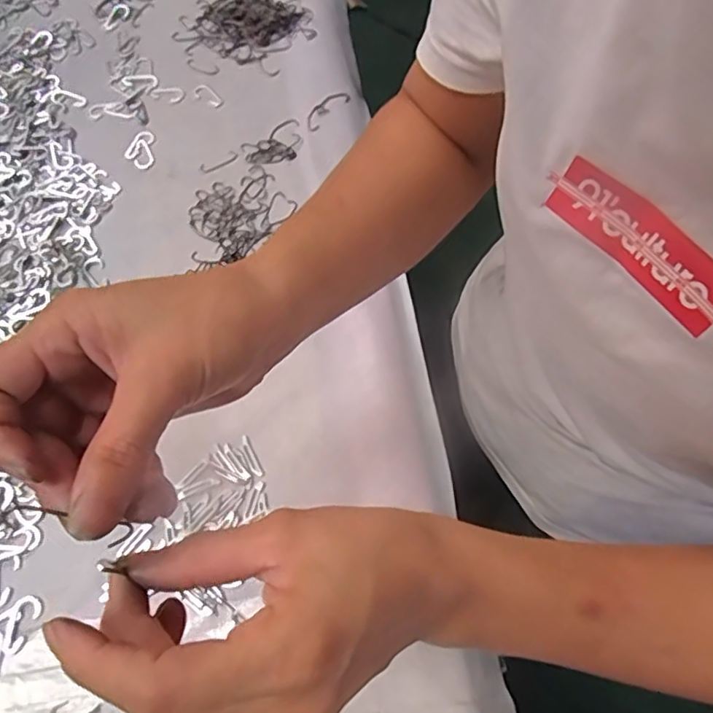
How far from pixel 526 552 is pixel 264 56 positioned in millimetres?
583

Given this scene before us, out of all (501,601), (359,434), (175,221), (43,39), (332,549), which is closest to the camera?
(332,549)

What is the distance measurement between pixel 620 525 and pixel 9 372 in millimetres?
403

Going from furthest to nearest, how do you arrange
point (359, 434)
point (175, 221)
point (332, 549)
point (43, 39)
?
point (43, 39) > point (175, 221) > point (359, 434) > point (332, 549)

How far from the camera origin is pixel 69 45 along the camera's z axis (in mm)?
634

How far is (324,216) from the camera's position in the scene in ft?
0.878

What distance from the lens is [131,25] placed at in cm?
64.5

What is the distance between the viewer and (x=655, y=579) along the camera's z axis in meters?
0.233

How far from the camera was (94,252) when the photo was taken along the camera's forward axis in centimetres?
52.3

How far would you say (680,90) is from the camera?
0.608 feet

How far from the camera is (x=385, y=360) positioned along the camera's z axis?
1.507 ft

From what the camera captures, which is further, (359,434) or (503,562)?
(359,434)

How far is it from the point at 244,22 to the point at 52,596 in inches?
23.17

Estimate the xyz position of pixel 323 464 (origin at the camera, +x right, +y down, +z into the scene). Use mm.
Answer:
(-25, 81, 439)

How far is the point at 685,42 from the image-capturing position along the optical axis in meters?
0.179

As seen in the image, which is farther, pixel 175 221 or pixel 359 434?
pixel 175 221

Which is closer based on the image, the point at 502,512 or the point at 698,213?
the point at 698,213

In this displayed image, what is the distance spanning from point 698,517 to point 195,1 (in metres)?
0.706

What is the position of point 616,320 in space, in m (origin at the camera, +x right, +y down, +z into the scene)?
(0.107, -0.015, 0.239)

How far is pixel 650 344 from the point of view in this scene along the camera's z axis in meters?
0.230

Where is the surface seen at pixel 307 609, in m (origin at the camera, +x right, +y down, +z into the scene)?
(-0.015, 0.077, 0.177)

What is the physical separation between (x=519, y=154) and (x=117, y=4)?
2.051 feet

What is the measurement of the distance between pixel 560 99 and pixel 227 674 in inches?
8.87
